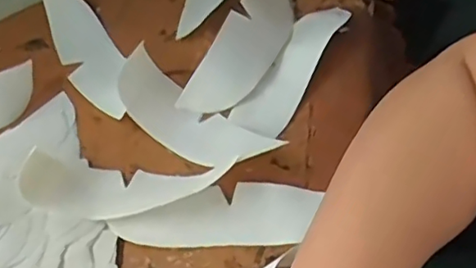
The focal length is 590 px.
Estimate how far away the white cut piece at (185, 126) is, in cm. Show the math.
Edge pixels: (130, 54), (270, 150)
Real span ~ 14.5 cm
Span in the image = sqrt((270 - 130)**2 + (150 - 54)**2) = 170 px
Distance = focal length * real span / span in the image = 590 * 14.5 / 170 = 50.3 cm
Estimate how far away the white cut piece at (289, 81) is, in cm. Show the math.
Edge pixels: (340, 8), (250, 131)
Real span ~ 14.1 cm
Span in the image = sqrt((340 - 250)**2 + (131 - 8)**2) = 152 px
Distance = focal length * real span / span in the image = 590 * 14.1 / 152 = 54.7 cm
